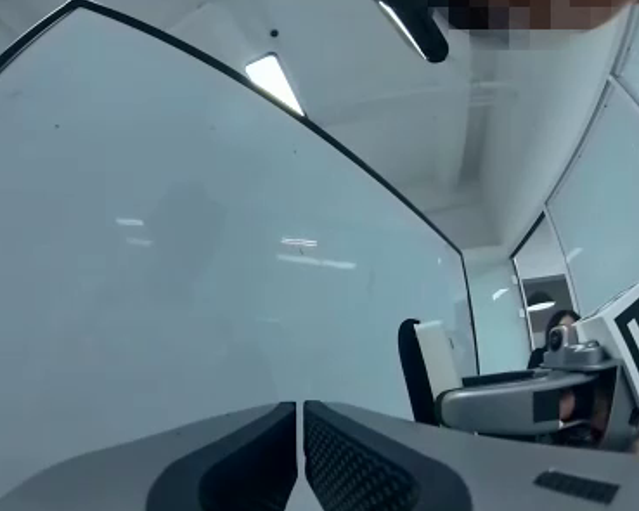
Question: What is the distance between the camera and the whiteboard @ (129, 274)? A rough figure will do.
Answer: Looks like 19 cm.

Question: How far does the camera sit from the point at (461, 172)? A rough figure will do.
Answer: Roughly 294 cm.

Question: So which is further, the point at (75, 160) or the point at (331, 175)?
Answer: The point at (331, 175) is deeper.

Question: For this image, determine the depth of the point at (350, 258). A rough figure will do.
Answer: The camera is 41 cm from the point at (350, 258).

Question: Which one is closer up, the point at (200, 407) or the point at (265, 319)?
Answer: Going with the point at (200, 407).

